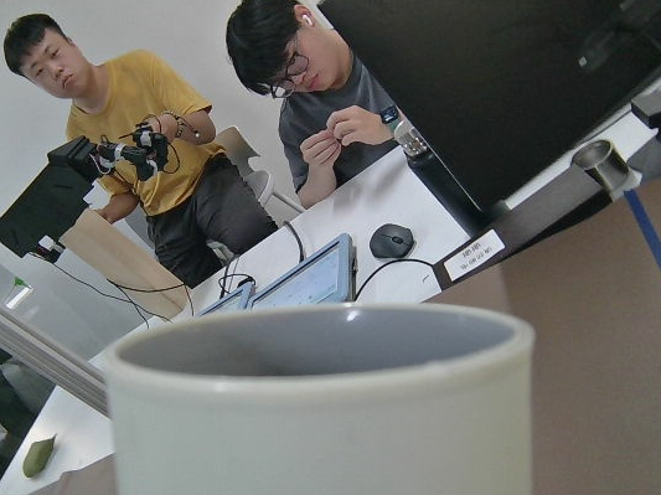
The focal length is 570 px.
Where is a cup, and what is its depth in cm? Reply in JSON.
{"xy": [323, 442], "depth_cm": 9.2}
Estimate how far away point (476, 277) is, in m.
0.682
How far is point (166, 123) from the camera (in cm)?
186.7
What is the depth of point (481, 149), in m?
0.654
